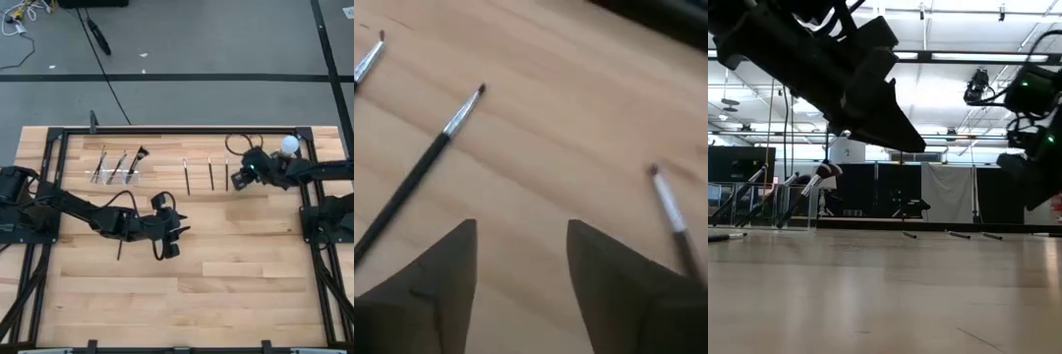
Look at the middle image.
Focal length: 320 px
fingertips—the handle seen at column 391, row 209 distance?
Answer: 7.5 cm
